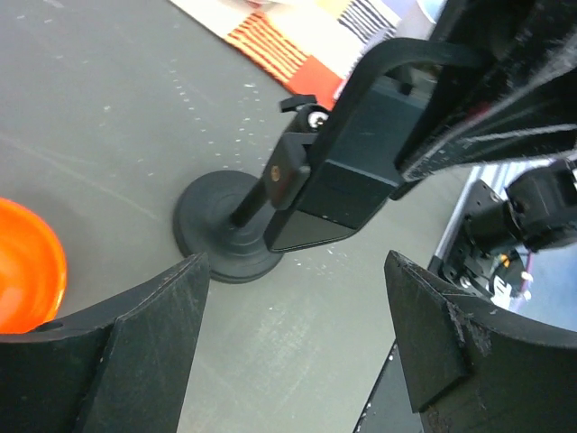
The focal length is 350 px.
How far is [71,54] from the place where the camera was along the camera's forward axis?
13.30 inches

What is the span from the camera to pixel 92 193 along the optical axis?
30.0 centimetres

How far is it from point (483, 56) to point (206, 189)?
0.804ft

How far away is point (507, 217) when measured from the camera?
1.386 ft

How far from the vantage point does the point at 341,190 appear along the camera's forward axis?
0.20m

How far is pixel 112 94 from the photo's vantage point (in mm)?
341

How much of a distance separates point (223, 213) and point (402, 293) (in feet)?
0.75

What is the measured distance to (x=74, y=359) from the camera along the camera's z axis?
0.201ft

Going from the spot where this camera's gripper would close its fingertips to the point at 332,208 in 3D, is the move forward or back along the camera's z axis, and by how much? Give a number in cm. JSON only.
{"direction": "forward", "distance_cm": 5.9}

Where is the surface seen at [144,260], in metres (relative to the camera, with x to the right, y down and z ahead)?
(-0.126, 0.037, 0.299)

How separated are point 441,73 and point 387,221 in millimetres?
299

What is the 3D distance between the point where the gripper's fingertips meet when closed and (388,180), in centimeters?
8.4

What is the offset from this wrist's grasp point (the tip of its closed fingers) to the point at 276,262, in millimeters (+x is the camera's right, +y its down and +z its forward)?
(-17, 26, 198)

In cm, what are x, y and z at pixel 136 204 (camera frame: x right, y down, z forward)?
(-14.0, -1.1, 31.3)

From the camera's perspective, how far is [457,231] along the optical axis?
0.47 m

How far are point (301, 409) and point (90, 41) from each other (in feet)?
1.34

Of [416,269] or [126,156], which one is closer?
[416,269]

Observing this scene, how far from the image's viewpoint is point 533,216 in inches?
14.87

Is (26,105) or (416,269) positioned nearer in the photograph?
(416,269)

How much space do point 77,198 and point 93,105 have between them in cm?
9.5

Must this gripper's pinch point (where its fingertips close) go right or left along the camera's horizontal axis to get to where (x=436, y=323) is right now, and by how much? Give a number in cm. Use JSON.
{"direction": "right", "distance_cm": 3.7}

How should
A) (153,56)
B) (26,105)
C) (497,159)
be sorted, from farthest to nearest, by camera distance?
(153,56)
(26,105)
(497,159)

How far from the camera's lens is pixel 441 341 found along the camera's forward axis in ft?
0.29

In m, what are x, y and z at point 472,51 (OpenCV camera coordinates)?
(0.075, -0.069, 0.146)

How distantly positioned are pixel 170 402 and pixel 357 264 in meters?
0.31

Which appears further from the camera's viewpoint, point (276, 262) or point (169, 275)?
point (276, 262)

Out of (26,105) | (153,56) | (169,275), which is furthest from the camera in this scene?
(153,56)
